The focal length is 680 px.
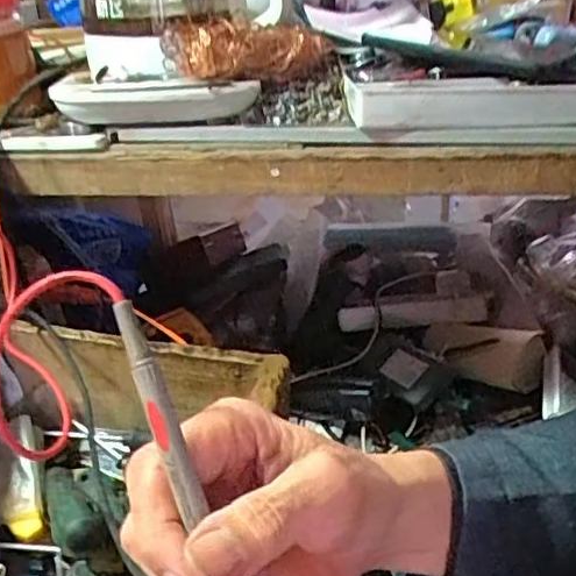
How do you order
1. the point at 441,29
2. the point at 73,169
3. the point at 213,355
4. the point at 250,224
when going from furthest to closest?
the point at 250,224 > the point at 441,29 > the point at 73,169 > the point at 213,355

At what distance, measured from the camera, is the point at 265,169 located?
516 millimetres

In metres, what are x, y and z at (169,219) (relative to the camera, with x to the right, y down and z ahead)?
(-0.159, -0.092, 0.913)

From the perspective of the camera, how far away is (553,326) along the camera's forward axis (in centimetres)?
76.5

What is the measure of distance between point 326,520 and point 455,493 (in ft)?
0.299

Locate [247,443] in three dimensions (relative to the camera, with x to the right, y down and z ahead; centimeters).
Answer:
(-1.6, 6.1, 26.4)

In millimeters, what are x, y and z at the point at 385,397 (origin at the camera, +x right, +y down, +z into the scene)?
(106, 119, 741)

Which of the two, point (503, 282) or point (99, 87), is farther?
point (503, 282)

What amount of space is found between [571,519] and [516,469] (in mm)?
35

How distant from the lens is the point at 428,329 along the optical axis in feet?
2.694

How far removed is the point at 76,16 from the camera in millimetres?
687

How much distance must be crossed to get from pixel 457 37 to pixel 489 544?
0.484 m

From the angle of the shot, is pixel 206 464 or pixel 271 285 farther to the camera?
pixel 271 285

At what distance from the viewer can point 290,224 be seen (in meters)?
1.033

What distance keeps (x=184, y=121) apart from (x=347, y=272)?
1.395 ft

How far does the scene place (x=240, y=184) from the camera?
0.518m

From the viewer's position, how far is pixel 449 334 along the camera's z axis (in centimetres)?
79.7

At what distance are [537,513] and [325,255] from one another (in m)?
0.614

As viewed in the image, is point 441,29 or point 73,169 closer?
point 73,169

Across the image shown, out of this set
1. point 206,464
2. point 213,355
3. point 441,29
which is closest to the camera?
point 206,464

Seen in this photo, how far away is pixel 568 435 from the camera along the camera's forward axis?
0.365 m

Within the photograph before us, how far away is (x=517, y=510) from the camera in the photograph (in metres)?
0.319

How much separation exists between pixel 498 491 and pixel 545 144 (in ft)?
0.896
